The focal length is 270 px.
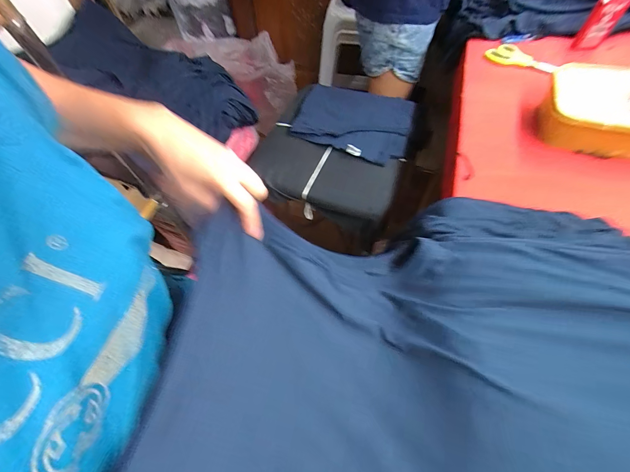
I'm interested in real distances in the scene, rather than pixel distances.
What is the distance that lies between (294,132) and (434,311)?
65.2 cm

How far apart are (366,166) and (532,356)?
1.929 feet

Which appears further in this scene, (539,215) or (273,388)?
(539,215)

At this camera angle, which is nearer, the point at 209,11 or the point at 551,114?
the point at 551,114

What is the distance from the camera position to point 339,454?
0.27 m

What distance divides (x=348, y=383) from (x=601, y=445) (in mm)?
231

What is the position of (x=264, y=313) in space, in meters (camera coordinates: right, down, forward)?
(-0.054, 0.084, 0.297)

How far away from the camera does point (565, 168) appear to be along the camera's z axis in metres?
0.50

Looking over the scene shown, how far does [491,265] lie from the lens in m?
0.33

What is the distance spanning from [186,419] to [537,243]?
43.7 cm

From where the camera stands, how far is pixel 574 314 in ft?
0.99

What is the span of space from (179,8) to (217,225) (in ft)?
6.28

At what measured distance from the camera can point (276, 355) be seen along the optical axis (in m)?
0.29

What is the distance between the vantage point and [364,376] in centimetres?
30.9

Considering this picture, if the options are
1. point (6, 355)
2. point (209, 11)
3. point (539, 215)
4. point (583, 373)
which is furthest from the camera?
point (209, 11)

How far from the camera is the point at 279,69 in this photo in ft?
4.79

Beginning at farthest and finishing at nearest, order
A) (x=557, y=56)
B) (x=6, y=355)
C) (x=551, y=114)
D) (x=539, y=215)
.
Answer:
(x=557, y=56) → (x=551, y=114) → (x=539, y=215) → (x=6, y=355)

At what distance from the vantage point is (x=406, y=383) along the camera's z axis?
0.989 feet

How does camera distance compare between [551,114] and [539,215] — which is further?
[551,114]

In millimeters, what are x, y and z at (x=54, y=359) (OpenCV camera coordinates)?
(-148, 70, 156)

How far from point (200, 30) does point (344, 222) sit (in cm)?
163.7

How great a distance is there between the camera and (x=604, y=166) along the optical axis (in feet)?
1.61

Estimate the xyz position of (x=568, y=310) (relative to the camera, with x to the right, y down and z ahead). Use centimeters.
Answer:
(28.0, 8.2, 30.3)
